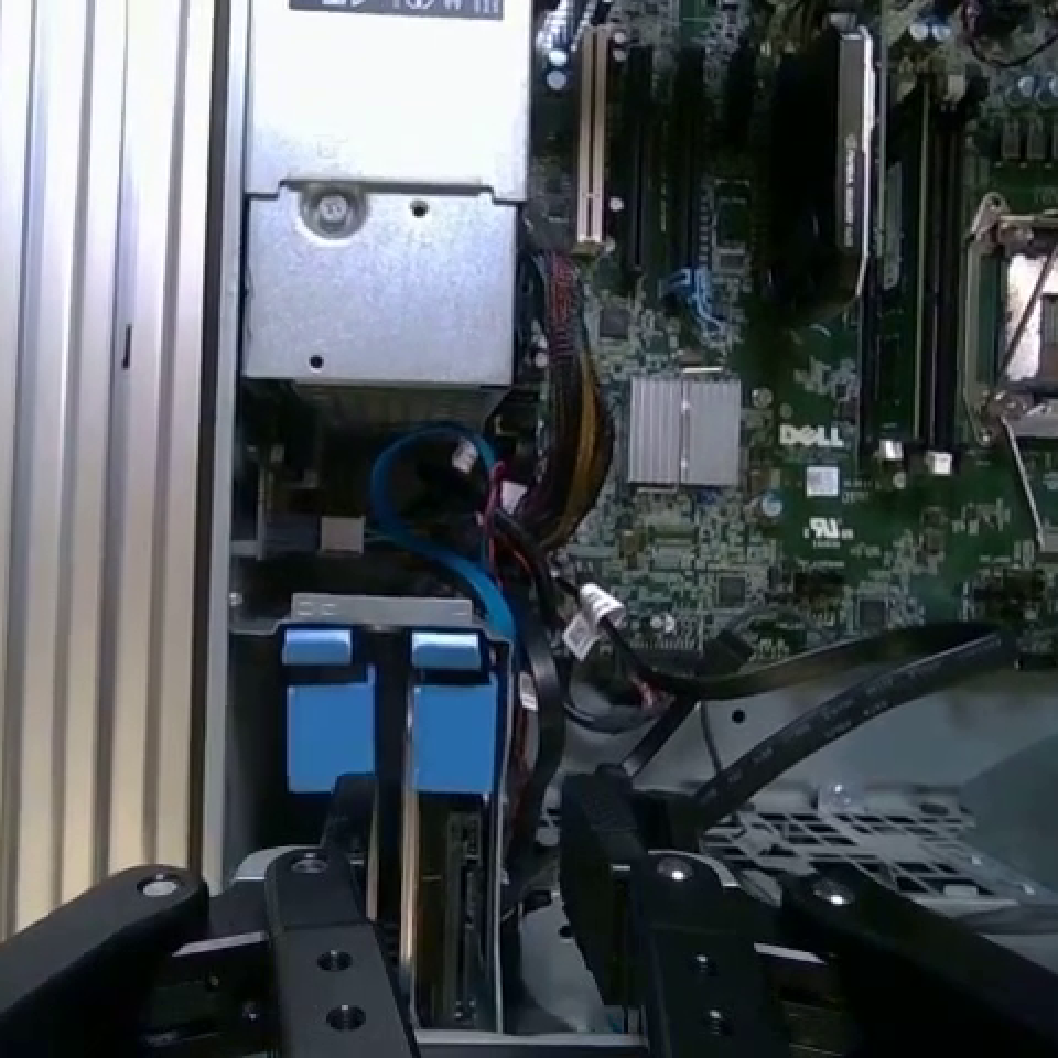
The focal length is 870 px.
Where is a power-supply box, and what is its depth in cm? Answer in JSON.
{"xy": [382, 265], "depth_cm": 20.2}
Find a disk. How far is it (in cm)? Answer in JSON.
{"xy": [457, 929], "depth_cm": 21.9}
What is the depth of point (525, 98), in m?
0.20
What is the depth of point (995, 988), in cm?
8.6
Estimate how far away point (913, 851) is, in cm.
31.4
